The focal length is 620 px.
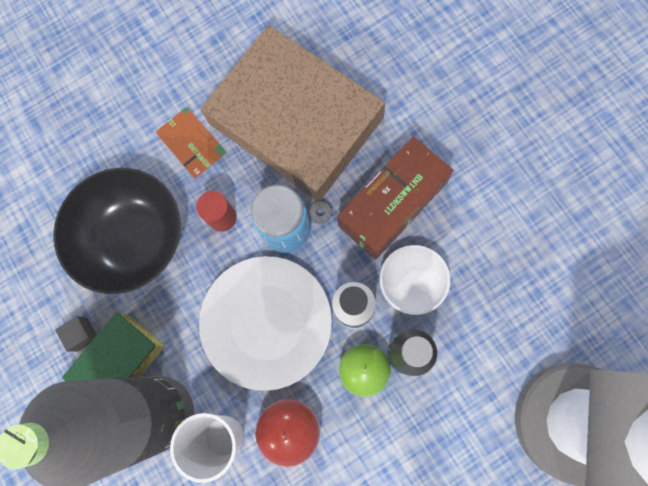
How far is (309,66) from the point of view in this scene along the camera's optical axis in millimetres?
762

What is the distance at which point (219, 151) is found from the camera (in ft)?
2.62

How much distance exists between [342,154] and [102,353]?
367 millimetres

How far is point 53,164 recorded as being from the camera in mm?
809

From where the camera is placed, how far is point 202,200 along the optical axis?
2.387 ft

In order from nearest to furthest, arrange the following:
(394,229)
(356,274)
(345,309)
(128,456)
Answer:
(128,456)
(345,309)
(394,229)
(356,274)

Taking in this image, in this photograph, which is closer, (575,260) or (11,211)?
(575,260)

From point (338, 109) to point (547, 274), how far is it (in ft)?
1.06

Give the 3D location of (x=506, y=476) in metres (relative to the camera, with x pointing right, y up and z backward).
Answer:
(0.209, -0.267, -0.703)

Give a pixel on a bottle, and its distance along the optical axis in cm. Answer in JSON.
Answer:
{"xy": [412, 352], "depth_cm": 61.5}

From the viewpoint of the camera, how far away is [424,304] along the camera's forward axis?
0.74m

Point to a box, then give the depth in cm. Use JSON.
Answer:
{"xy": [394, 198], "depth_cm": 71.8}

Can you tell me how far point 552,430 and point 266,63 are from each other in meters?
0.54

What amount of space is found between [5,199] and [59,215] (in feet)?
0.39

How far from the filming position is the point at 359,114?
29.37 inches

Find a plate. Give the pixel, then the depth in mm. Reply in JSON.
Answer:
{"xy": [265, 323], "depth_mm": 749}

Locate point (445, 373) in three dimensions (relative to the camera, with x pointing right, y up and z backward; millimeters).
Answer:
(144, -154, -730)

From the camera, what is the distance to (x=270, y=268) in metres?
0.75

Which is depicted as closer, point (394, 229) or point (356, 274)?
point (394, 229)

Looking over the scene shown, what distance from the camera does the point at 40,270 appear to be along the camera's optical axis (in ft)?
2.56

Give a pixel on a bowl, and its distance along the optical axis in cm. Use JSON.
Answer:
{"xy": [415, 279], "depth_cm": 74.9}
